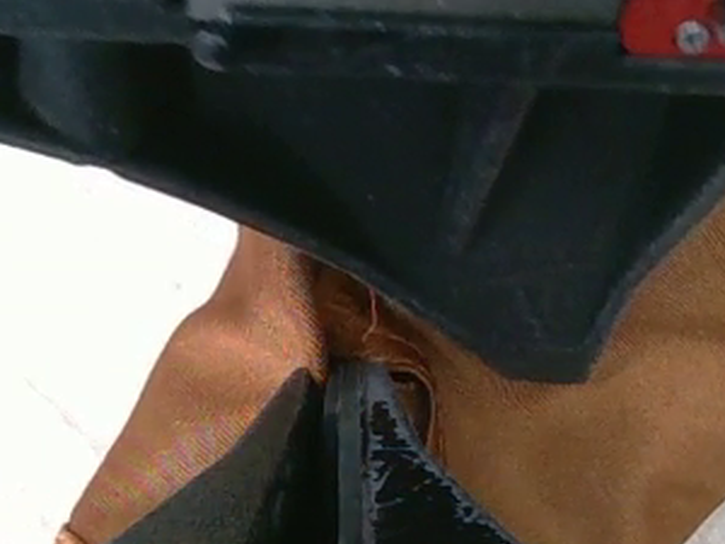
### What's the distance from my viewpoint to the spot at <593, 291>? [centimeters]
roughly 12.8 cm

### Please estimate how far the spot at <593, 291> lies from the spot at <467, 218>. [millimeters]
roughly 23 mm

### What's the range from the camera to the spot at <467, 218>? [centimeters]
roughly 11.5 cm

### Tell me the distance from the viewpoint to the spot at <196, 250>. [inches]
roughly 7.3 in

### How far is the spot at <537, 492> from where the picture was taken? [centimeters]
roughly 15.8 cm

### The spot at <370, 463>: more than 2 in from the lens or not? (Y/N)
Y

